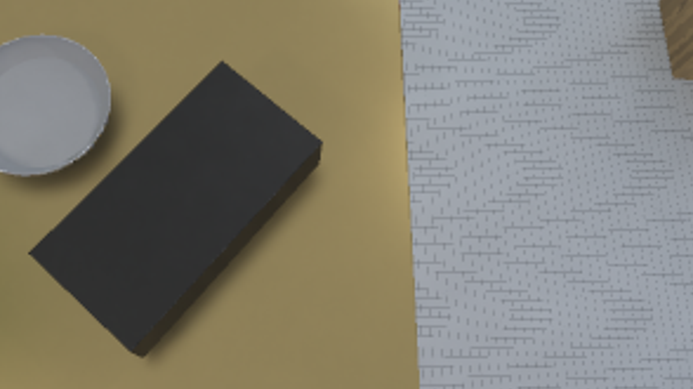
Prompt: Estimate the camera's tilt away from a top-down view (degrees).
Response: 17

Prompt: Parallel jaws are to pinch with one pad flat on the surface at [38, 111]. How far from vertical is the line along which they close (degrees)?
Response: 0

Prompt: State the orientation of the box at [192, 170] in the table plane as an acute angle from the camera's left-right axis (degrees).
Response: 50

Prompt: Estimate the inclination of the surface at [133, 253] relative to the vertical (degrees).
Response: 90

